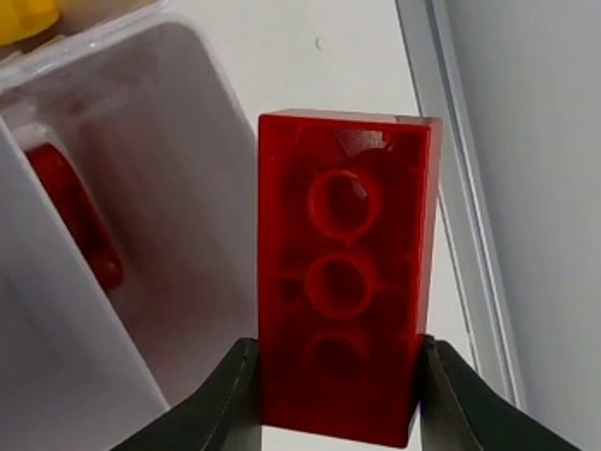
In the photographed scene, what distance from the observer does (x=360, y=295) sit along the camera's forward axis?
0.418 ft

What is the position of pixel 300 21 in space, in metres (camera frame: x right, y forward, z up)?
(0.001, 0.352, 0.103)

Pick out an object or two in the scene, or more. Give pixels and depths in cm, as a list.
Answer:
- red brick (343, 255): 12.5 cm

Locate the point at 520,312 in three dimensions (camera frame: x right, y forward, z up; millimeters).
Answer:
(153, 457, -60)

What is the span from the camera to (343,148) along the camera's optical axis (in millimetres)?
123

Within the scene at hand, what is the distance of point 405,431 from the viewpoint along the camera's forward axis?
0.426 feet

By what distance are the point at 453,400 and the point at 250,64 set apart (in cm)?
25.8

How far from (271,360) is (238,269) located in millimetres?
75

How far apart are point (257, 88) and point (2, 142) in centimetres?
18.2

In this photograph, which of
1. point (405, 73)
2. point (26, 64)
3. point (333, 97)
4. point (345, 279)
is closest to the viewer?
point (345, 279)

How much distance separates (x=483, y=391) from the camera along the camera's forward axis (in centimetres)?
10.8

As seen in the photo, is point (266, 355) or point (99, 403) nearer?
point (266, 355)

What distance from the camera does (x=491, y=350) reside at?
43.8 centimetres

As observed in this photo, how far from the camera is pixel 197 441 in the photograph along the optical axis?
0.091 meters

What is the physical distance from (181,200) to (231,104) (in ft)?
0.183

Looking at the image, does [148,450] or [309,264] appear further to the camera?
[309,264]

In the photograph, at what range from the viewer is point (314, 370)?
13.3cm

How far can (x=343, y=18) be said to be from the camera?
366 millimetres
